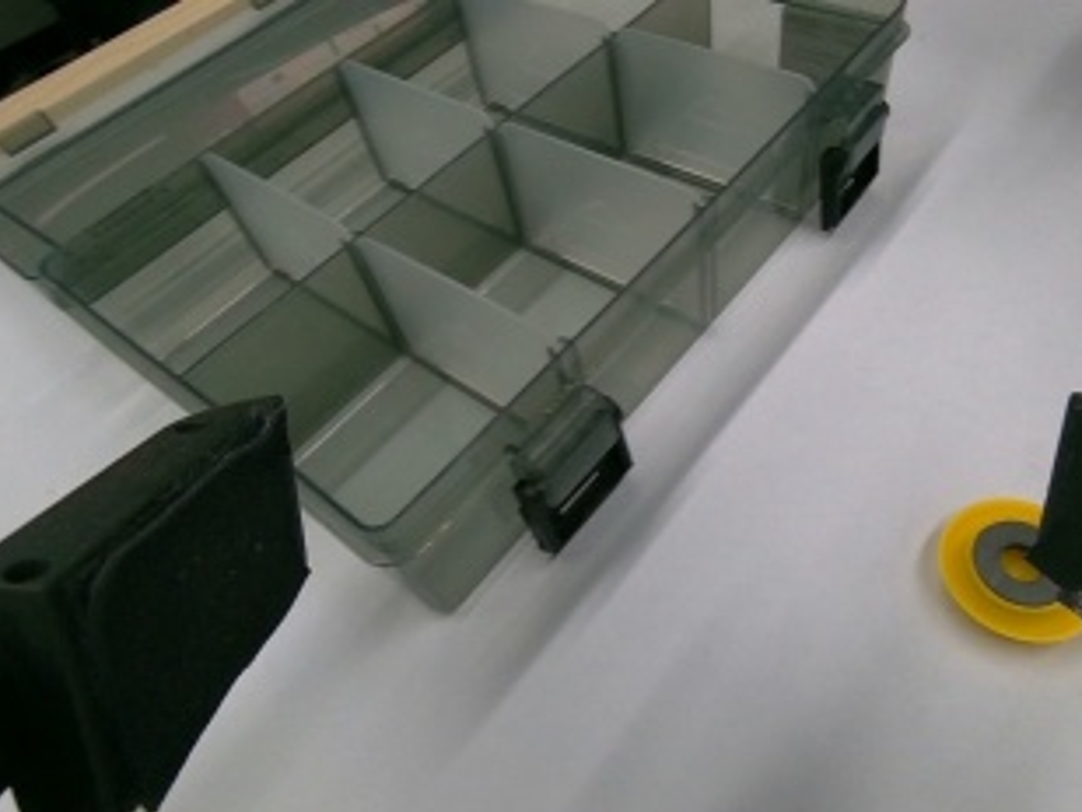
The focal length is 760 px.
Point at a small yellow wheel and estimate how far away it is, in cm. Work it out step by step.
Location: (999, 589)
Endpoints: (978, 506), (1028, 641)
Span in the image = √((1028 - 978)² + (641 - 506)²) = 144 px
Physical span ≈ 2.7 cm
Depth = focal length × physical span / span in the image = 760 × 2.7 / 144 = 14.2 cm
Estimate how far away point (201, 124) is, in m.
0.29
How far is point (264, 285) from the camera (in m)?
0.23
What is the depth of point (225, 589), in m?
0.07
